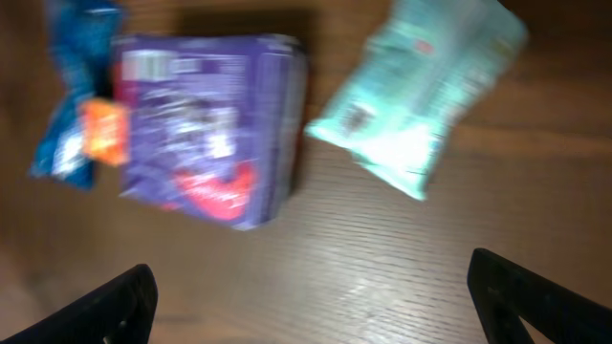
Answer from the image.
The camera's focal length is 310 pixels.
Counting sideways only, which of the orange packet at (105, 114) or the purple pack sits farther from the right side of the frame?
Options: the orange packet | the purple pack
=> the orange packet
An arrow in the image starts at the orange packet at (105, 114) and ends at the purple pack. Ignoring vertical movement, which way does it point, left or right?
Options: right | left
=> right
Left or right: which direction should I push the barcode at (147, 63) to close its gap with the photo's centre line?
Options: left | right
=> right
